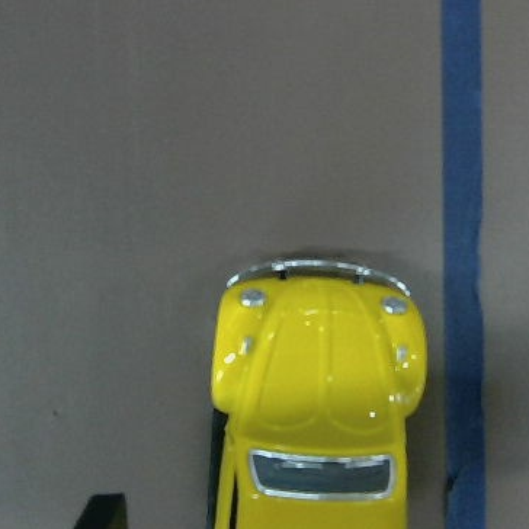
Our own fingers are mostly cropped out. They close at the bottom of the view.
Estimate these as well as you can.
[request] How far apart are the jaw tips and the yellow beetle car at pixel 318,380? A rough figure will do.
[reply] I estimate 4 centimeters.
